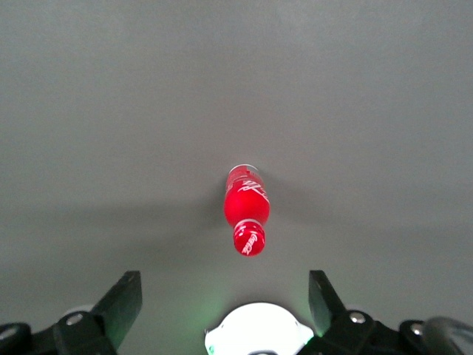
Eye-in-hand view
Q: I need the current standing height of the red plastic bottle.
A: approximately 18.7 cm
